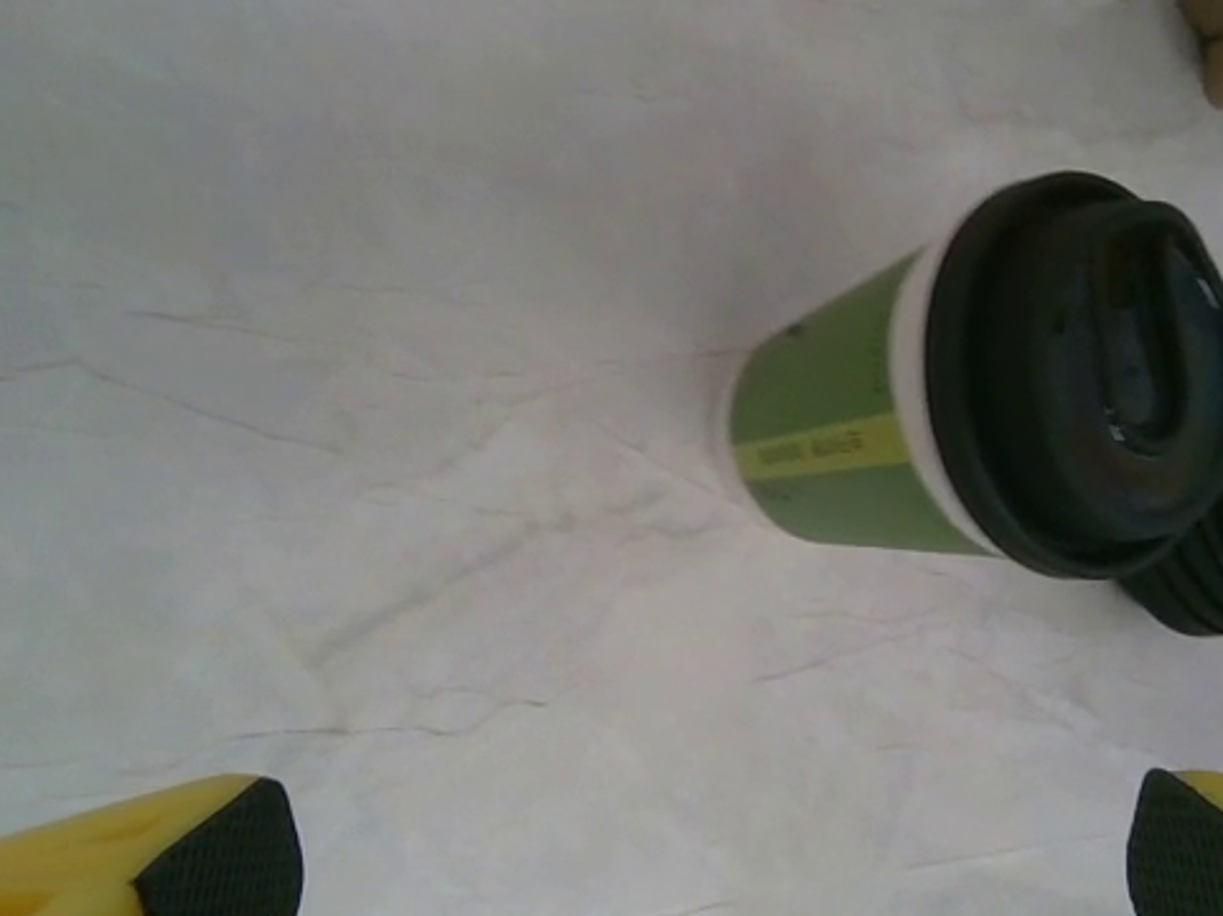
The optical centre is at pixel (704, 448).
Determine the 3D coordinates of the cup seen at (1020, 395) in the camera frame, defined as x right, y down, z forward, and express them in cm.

[6.1, -1.0, 19.4]

